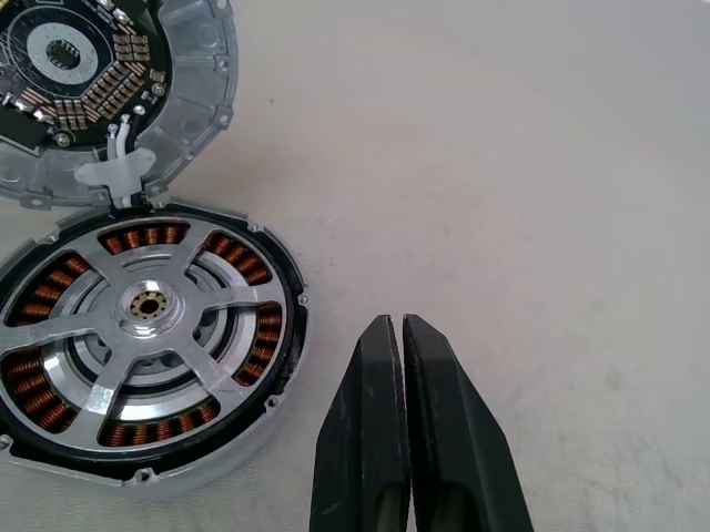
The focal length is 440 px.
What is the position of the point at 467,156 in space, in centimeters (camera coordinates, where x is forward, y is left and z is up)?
(23.3, -6.3, 5.7)

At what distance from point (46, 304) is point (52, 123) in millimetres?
52

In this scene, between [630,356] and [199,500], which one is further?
[630,356]

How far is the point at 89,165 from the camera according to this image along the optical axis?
0.434ft

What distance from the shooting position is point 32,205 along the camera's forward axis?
130 millimetres

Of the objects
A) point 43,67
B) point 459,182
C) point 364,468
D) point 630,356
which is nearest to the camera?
point 364,468

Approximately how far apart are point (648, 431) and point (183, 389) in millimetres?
156

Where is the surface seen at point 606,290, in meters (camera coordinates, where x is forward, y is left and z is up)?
(0.191, -0.112, -0.012)

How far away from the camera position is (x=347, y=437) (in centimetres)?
6.7

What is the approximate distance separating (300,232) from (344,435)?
12.7 centimetres

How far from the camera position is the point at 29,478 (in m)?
0.121

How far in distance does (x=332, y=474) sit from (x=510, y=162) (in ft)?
0.694

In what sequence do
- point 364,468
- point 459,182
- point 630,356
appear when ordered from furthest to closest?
point 459,182 → point 630,356 → point 364,468

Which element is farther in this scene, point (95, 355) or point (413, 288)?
point (413, 288)

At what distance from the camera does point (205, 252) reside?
0.145m

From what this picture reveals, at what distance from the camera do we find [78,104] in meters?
0.124

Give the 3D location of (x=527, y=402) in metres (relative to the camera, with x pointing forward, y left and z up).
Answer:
(0.154, -0.063, -0.049)

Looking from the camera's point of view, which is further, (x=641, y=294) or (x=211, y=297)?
(x=641, y=294)

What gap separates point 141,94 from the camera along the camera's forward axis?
0.132 metres

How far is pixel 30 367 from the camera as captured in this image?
11.3cm

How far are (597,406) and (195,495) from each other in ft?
0.452

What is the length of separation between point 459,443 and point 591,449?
0.112 meters

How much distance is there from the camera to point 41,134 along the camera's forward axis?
0.405 ft
